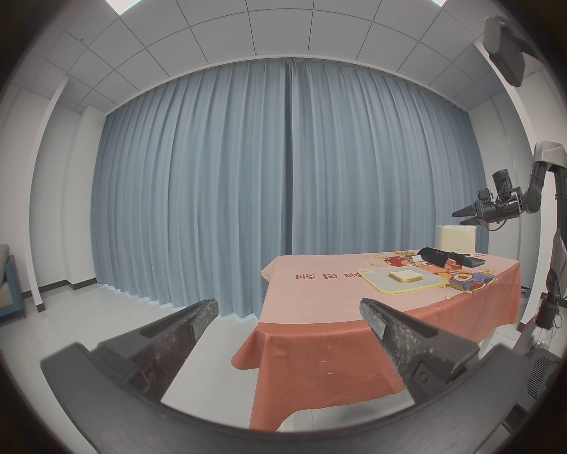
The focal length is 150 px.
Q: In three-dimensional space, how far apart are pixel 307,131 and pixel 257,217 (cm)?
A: 89.0
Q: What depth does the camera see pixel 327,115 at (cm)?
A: 122.9
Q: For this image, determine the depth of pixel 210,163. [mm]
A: 1244
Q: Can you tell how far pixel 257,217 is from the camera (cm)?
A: 123.9
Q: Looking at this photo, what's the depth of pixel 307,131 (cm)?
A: 123.7
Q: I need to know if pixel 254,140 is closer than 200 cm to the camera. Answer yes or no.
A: Yes
